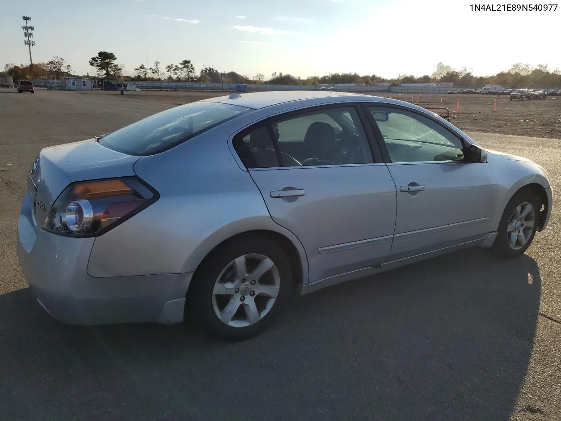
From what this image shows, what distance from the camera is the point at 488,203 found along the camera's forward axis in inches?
162

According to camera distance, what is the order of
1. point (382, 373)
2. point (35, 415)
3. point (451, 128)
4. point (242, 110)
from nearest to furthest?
1. point (35, 415)
2. point (382, 373)
3. point (242, 110)
4. point (451, 128)

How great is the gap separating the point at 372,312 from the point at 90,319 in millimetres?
2031

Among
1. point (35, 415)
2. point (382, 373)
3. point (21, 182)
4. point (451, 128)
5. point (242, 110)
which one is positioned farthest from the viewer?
point (21, 182)

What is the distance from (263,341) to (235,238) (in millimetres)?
782

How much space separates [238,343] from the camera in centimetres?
299

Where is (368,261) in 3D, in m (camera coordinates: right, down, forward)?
(0.69, 0.40, 3.49)

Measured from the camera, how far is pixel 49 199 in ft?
8.51

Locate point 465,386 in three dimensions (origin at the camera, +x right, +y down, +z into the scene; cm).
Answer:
(109, 103, 262)

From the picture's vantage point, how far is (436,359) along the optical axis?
9.42 ft

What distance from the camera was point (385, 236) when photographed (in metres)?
3.49

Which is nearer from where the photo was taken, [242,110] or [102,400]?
[102,400]

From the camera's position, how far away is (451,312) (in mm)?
3491

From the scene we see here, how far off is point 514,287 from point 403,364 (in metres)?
1.74

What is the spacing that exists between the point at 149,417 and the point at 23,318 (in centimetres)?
146

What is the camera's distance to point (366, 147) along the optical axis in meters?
3.47

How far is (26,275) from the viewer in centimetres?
273

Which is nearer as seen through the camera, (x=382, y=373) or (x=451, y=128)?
(x=382, y=373)

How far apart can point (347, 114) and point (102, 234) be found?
2042 millimetres

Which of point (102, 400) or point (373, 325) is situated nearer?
point (102, 400)

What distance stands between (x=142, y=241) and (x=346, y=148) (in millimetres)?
1714

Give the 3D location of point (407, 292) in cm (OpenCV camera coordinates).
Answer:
(109, 70, 382)

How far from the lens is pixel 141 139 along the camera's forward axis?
125 inches
